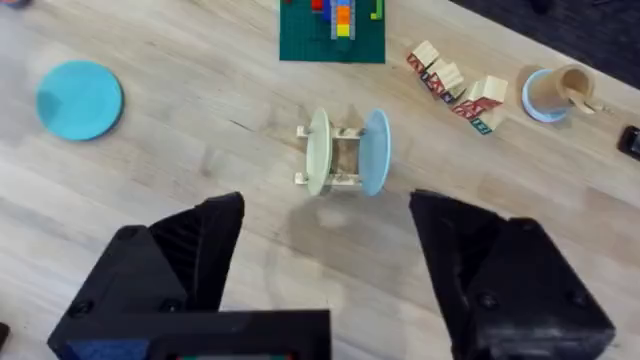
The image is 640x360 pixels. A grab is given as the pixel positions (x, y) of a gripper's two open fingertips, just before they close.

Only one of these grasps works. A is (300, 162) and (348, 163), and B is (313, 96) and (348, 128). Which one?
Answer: A

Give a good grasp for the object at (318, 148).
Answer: [[302, 154], [347, 146]]

